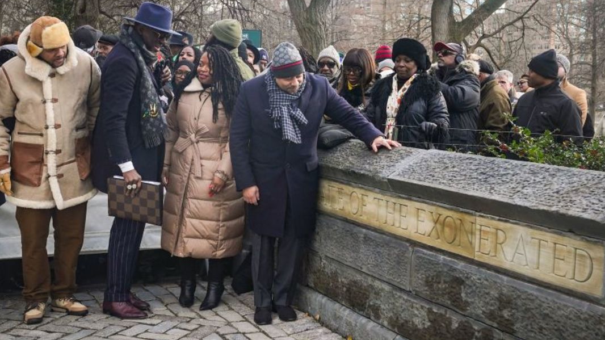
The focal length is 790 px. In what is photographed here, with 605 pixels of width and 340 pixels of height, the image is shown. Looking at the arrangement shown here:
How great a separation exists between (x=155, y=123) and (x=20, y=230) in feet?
3.81

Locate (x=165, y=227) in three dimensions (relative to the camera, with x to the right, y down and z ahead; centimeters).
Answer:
(-95, 40, 548)

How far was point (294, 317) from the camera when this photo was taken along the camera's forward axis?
5153mm

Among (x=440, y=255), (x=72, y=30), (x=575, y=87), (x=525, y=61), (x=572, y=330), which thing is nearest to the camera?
(x=572, y=330)

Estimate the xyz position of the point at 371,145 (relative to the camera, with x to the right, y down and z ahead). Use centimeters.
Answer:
(41, -15, 470)

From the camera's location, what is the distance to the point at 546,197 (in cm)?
329

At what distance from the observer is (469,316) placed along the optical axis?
3721 millimetres

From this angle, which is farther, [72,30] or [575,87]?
[72,30]

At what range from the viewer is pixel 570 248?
10.4 ft

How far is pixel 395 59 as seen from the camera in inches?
217

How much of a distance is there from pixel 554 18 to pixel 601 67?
3.42m

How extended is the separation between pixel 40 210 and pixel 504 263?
303 cm

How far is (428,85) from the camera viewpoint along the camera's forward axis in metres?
5.31

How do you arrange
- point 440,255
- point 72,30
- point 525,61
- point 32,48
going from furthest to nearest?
point 525,61 > point 72,30 > point 32,48 > point 440,255

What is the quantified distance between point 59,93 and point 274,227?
5.31 feet

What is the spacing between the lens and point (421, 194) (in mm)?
4017

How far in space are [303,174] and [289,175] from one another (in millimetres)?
96

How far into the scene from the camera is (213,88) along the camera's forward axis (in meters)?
5.30

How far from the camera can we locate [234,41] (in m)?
5.62

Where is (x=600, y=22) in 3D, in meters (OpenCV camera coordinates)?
(11.07, -5.49, 29.23)

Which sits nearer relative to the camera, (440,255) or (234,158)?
(440,255)

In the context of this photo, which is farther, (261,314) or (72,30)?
(72,30)

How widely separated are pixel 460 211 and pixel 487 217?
0.63ft
